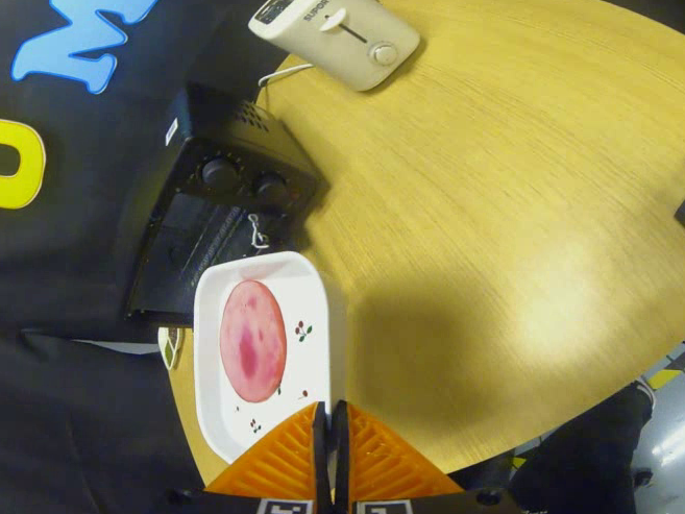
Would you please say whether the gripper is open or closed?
It looks closed.

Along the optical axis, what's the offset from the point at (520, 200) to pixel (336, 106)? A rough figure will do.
Depth difference is 23 cm.

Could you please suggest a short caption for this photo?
Robot gripper above a tabletop with kitchen items

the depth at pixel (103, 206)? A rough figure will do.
Close to 76 cm.

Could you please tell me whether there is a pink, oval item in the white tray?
Yes, a pink, oval item is lying in the white tray.

